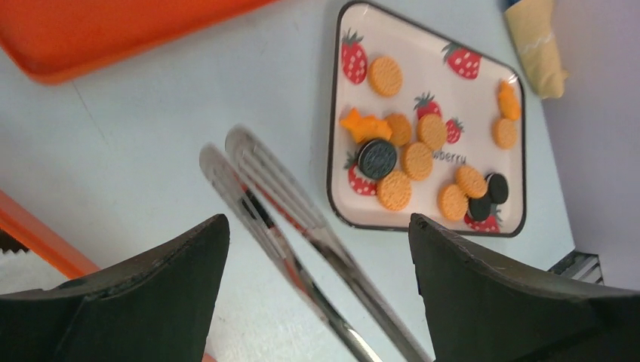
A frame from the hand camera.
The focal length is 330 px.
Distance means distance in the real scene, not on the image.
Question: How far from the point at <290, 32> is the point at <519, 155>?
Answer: roughly 40cm

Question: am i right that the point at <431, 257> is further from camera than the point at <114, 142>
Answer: No.

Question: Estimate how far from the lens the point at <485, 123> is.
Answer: It's roughly 48cm from the lens.

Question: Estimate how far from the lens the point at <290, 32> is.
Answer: 34cm.

